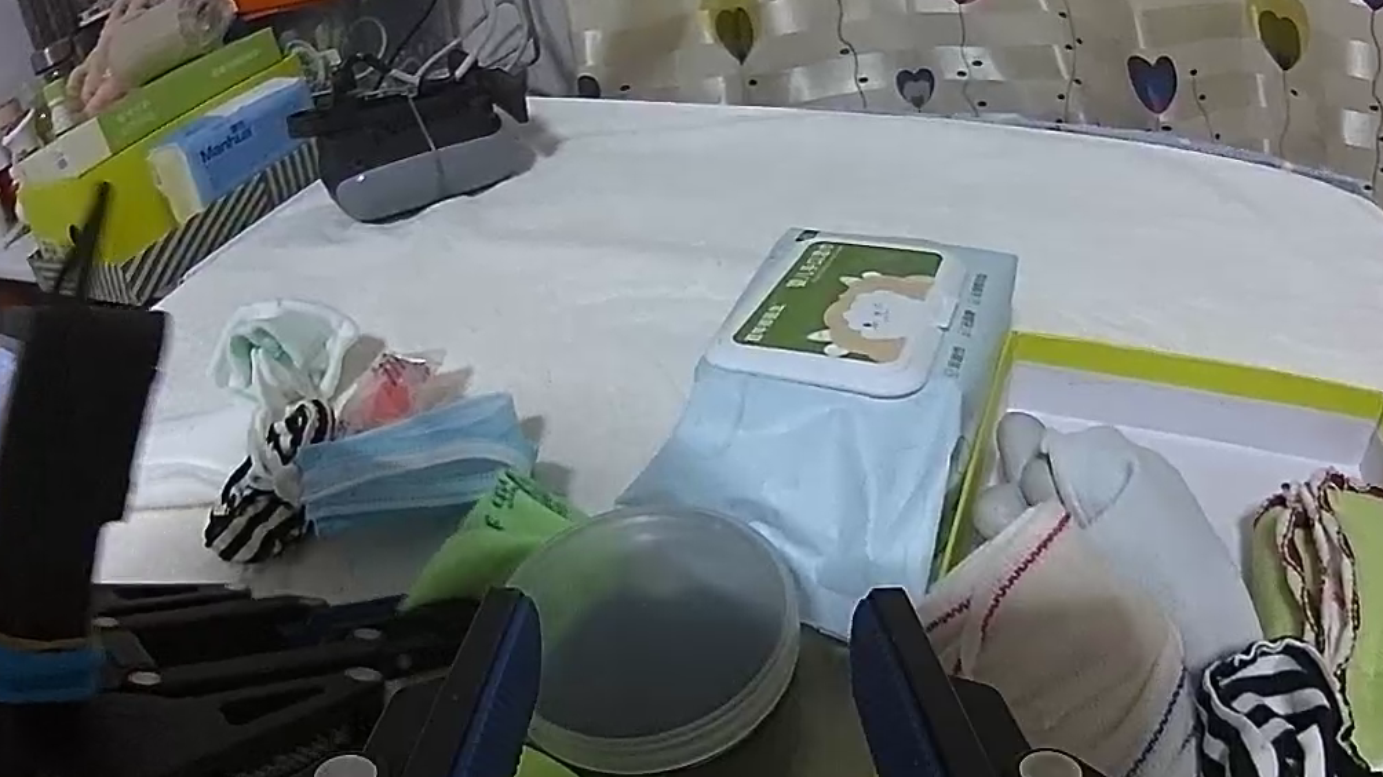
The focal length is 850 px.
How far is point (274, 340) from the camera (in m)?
0.347
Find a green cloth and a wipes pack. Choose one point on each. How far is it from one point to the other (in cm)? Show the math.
Green cloth: at (521, 515), depth ≈ 24.2 cm
Wipes pack: at (834, 402), depth ≈ 22.0 cm
Gap across the image ≈ 9.3 cm
Depth gap = 24.2 - 22.0 = 2.2 cm
Straight-line distance = sqrt(gap across the image^2 + depth gap^2) = sqrt(9.3^2 + 2.2^2) = 9.6 cm
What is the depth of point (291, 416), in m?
0.320
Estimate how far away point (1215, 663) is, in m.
0.150
